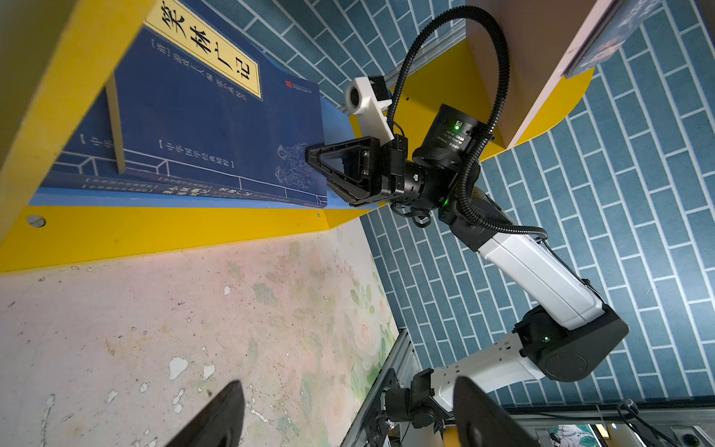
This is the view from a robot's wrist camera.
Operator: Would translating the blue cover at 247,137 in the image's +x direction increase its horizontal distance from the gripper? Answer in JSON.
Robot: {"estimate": false}
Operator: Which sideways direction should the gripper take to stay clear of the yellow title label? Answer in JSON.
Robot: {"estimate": "right"}
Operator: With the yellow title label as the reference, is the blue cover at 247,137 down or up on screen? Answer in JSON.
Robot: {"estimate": "down"}
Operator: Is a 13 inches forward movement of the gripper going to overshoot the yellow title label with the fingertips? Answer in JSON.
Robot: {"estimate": true}
